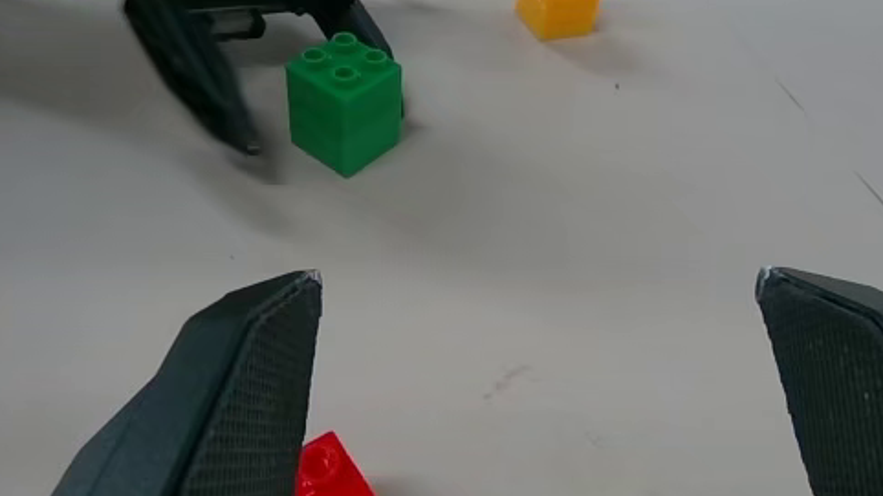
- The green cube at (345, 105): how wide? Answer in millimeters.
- about 42 mm
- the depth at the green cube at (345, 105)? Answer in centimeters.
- about 25.9 cm
